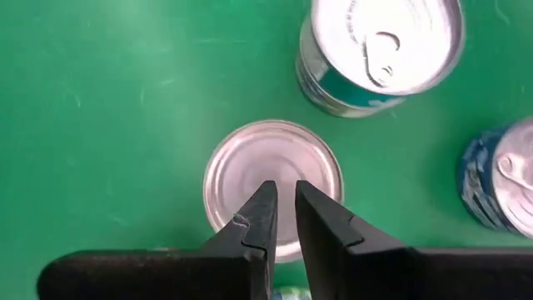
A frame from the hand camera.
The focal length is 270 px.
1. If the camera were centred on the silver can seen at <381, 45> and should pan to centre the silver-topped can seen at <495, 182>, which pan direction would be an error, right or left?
left
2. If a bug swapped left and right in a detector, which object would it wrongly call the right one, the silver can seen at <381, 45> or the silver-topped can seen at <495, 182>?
the silver can
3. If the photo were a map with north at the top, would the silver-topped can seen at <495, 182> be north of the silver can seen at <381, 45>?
no
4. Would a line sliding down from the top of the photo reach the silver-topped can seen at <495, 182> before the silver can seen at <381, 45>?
no
